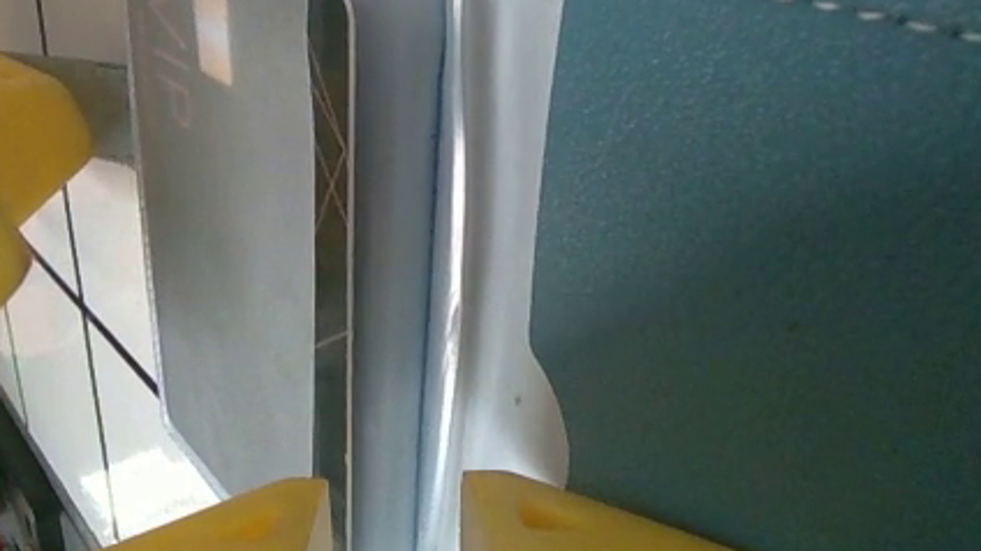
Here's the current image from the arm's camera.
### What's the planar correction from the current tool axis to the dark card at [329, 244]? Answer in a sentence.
To center the dark card at [329, 244] on the tool axis, the gripper moves 0.7 cm to the left and 2.3 cm up.

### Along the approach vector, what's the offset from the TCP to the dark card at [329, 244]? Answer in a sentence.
Only counting the approach direction, the dark card at [329, 244] is forward of the fingertip plane by 1.6 cm.

